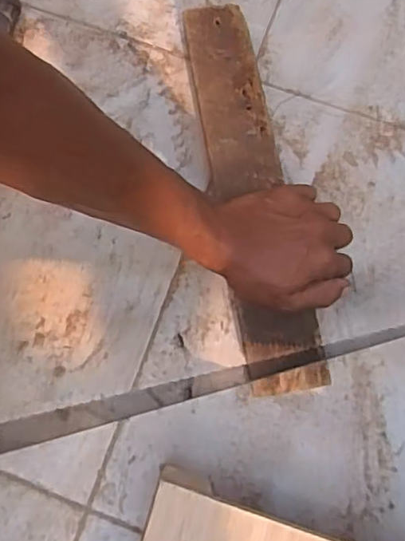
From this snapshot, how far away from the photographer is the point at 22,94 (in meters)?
0.284

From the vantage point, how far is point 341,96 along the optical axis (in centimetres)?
55.3

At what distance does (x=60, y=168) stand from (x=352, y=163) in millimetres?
321

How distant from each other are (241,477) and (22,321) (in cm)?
22.3

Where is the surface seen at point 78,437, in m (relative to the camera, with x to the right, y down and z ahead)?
(-0.101, 0.126, 0.515)

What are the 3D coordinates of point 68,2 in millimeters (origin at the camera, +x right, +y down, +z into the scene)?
(-147, -290, 566)

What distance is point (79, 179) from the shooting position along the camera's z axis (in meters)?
0.336

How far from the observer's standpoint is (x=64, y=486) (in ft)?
1.676

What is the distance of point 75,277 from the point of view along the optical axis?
0.532m

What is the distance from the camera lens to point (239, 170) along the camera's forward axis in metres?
0.494

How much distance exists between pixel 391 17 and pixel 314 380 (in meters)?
0.383

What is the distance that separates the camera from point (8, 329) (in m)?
0.526

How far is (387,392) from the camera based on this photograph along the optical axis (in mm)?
518

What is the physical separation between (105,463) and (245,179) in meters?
0.255

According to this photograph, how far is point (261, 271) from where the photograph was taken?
445mm

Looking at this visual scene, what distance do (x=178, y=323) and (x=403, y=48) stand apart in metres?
0.367

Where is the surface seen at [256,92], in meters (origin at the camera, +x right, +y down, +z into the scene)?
(0.050, -0.166, 0.501)

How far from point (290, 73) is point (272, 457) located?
351mm
